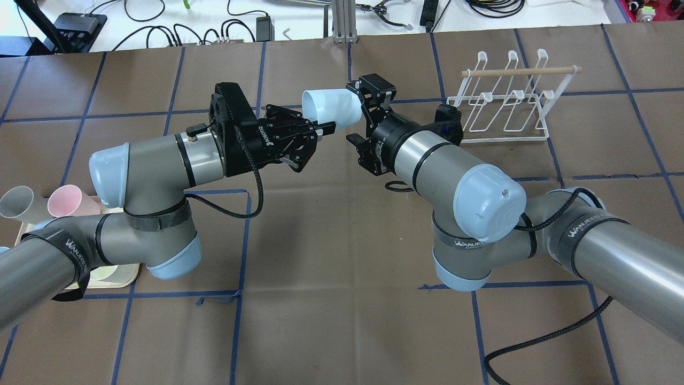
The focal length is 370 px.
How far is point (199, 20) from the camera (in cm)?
125.1
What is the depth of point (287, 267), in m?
0.81
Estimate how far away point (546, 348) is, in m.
0.72
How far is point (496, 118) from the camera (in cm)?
92.1
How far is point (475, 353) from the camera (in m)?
0.73
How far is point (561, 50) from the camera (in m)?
1.02
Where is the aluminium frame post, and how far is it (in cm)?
(344, 32), 103.7 cm
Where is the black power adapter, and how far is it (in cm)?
(265, 33), 118.9 cm
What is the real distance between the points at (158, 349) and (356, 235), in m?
0.47
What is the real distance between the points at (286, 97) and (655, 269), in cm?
85.4
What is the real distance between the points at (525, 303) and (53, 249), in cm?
79.6
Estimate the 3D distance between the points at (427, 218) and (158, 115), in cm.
74.9
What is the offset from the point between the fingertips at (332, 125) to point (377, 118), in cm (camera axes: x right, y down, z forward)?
6.7, 0.0, -5.9
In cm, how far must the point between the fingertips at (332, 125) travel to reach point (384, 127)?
12.2
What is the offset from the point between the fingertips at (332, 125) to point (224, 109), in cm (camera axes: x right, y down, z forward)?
-13.0, 0.5, -14.0
